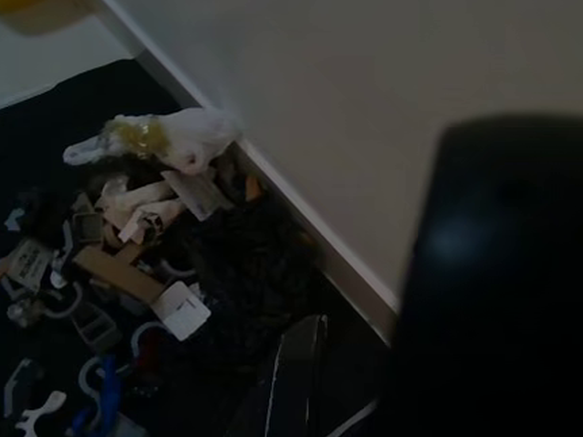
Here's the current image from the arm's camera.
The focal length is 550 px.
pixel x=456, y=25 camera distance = 42.4 cm.
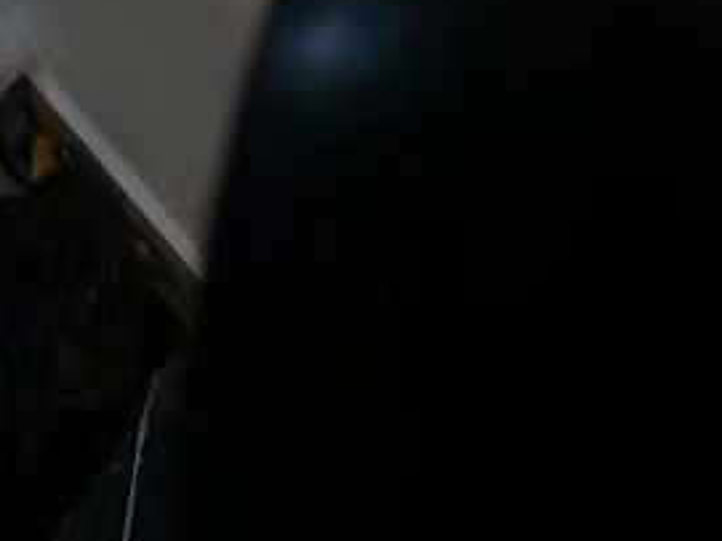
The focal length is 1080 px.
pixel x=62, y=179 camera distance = 86.9 cm.
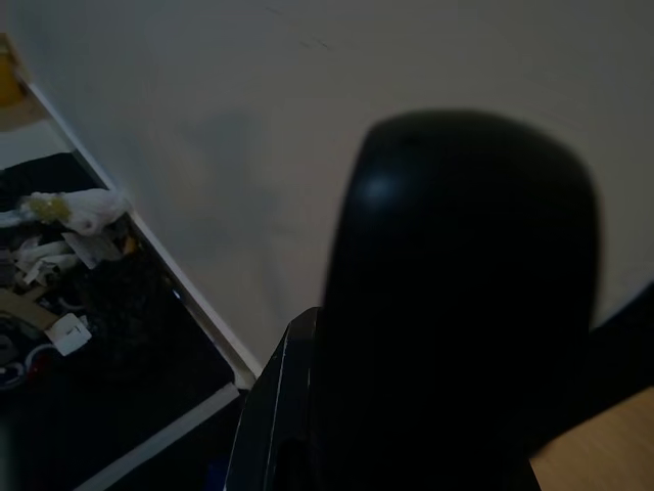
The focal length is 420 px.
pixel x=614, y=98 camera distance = 18.8 cm.
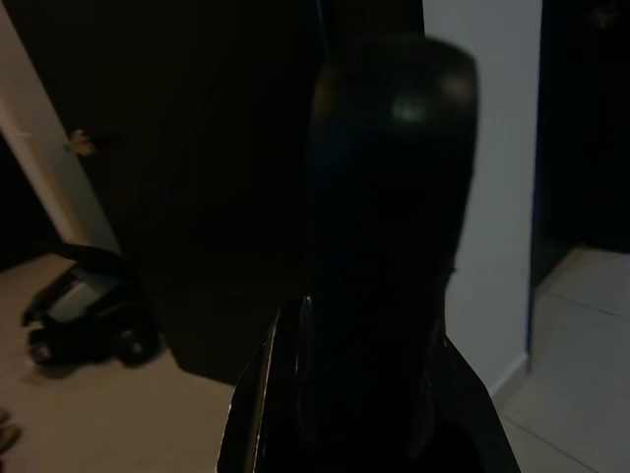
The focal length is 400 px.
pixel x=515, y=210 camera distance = 83.8 cm.
